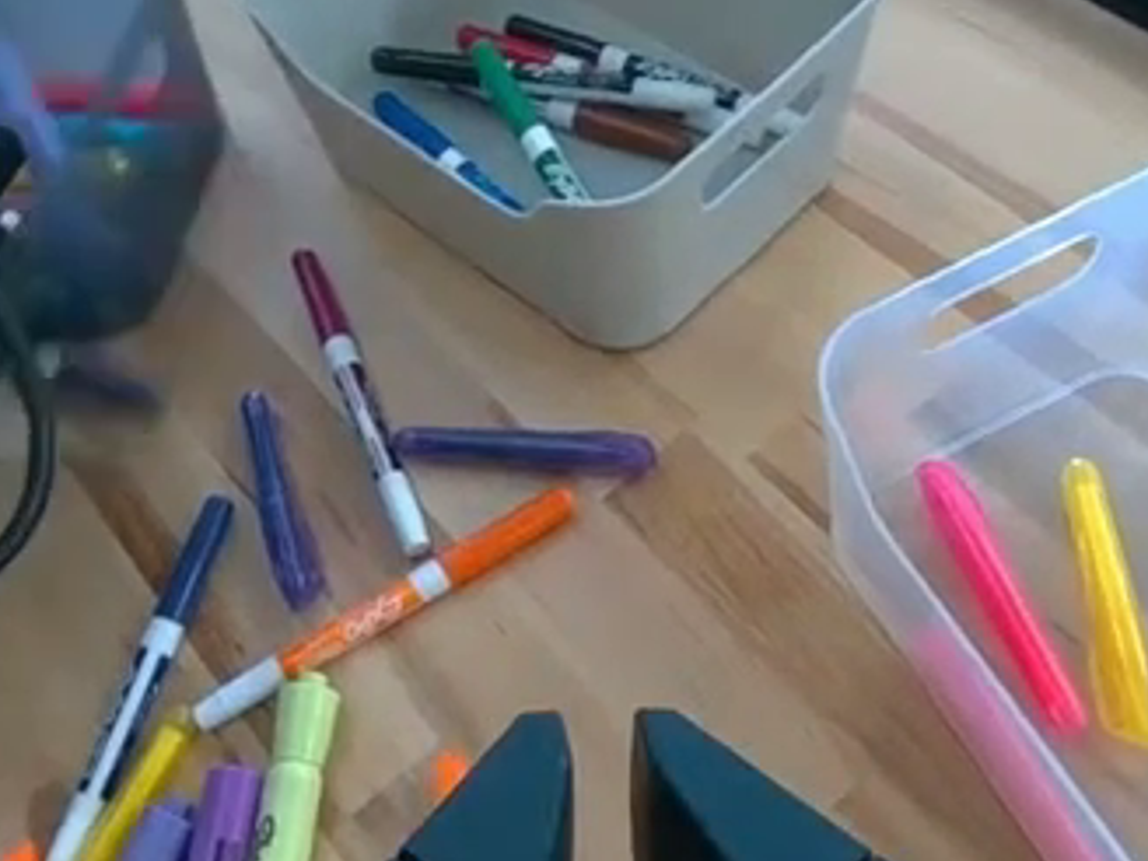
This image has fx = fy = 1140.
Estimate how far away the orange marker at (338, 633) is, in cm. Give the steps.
Actual size ≈ 13.6 cm
Edges: (192, 717), (572, 500)
Size in pixels = sqrt((572 - 192)^2 + (717 - 500)^2) = 438 px
Depth = focal length * actual size / size in pixels = 1140 * 13.6 / 438 = 35.4 cm
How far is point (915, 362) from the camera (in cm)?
37.0
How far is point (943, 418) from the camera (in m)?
0.360
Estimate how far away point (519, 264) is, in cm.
37.9
